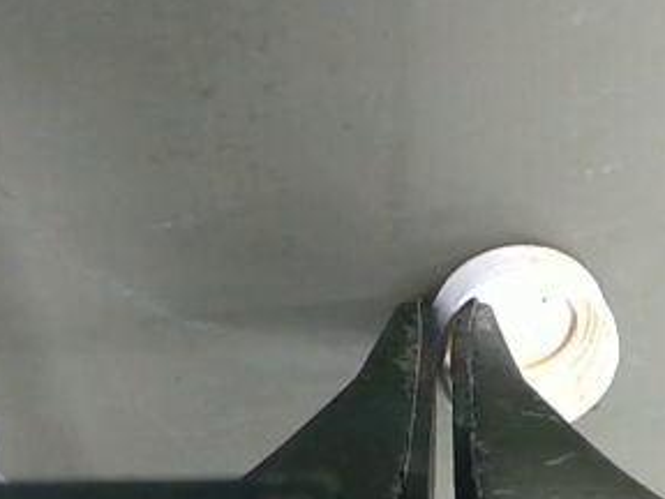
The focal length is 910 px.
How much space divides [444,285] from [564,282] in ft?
0.063

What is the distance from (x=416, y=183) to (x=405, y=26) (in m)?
0.025

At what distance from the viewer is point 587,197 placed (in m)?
0.138

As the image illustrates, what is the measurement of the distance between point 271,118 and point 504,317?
0.158 ft

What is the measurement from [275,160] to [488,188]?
0.107 feet

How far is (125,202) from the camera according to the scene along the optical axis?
0.465ft

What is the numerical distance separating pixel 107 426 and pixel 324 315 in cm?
4.4

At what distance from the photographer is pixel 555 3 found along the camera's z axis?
0.124m

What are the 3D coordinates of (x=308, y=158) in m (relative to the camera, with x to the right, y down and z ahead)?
(-0.003, -0.014, 0.137)

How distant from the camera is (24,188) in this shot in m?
0.141

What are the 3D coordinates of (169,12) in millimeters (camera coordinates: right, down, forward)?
(-22, -33, 127)

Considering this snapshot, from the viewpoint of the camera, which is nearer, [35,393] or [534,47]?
[534,47]

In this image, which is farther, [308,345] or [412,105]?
[308,345]

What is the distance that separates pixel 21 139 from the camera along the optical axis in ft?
0.451

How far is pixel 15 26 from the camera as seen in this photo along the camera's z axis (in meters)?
0.129

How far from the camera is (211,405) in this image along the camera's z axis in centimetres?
16.1

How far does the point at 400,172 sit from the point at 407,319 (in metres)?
0.023

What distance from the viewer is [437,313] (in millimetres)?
147

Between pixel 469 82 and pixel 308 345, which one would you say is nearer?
pixel 469 82

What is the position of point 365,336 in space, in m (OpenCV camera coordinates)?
(0.006, 0.014, 0.153)

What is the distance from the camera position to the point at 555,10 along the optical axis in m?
0.124
